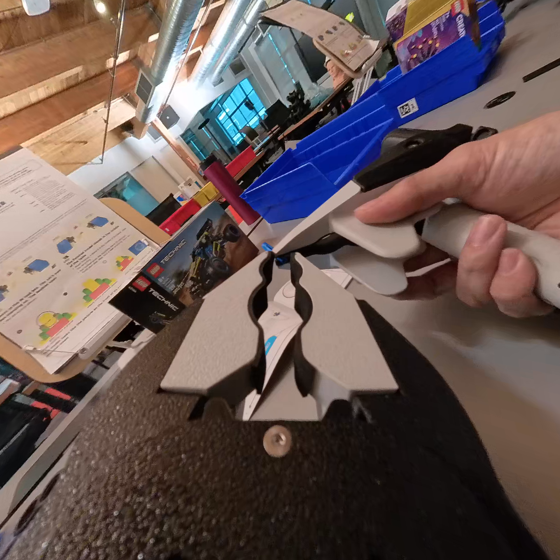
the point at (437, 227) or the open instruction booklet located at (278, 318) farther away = The open instruction booklet located at (278, 318).
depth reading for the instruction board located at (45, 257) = 451 millimetres.
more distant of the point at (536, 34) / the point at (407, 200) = The point at (536, 34).
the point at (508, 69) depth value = 452 millimetres.
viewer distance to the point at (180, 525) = 39 millimetres.
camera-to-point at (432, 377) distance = 67 millimetres.
